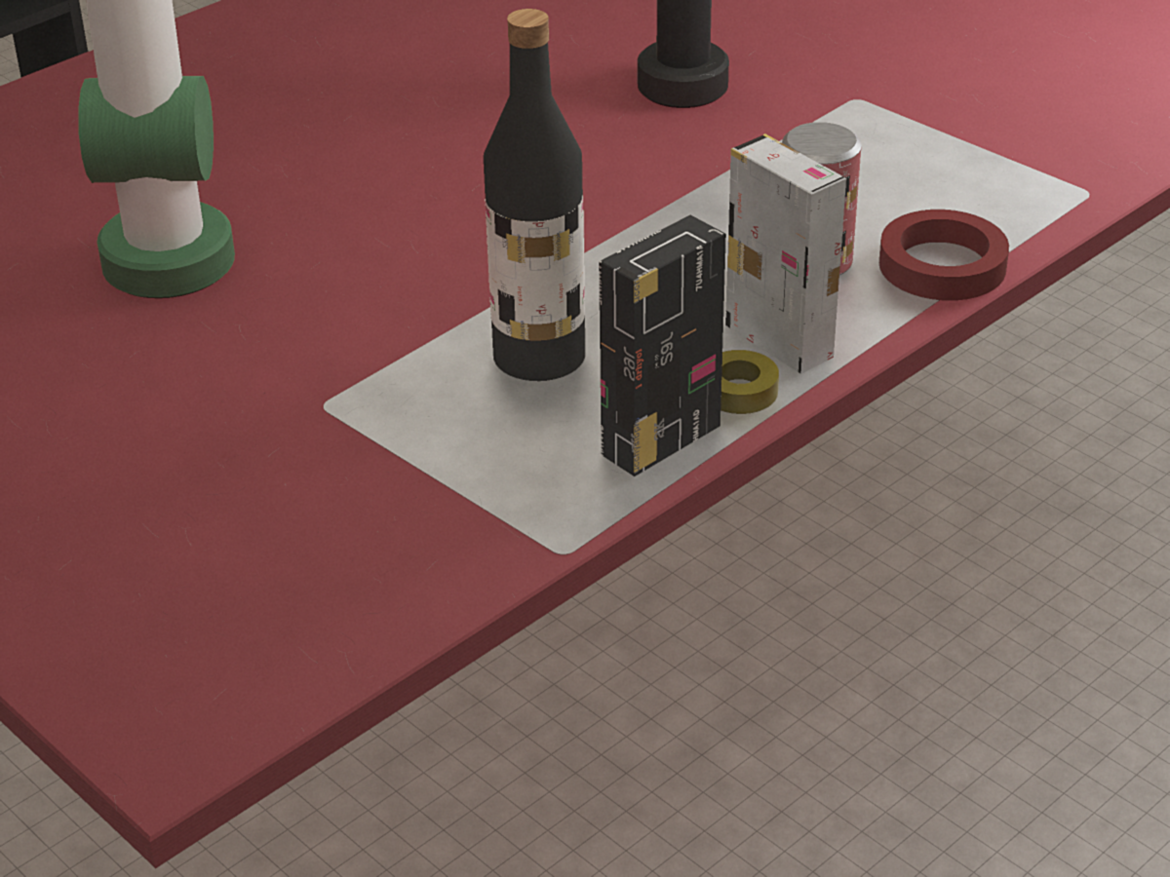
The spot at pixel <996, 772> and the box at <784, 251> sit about 4 feet from each other.
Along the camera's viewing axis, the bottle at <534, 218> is 5 feet out.
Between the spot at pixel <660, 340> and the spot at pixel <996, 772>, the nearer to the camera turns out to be the spot at pixel <660, 340>.
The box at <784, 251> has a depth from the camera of 5 feet.
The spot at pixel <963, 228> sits 6 feet from the camera.
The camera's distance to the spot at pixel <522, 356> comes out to 5 feet.
